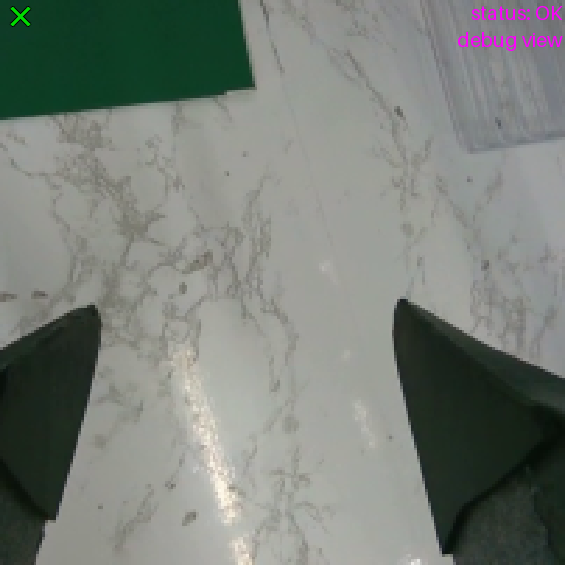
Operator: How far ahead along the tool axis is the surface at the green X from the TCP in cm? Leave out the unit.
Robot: 23.9
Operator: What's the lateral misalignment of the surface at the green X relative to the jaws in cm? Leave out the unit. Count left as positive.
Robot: 14.3
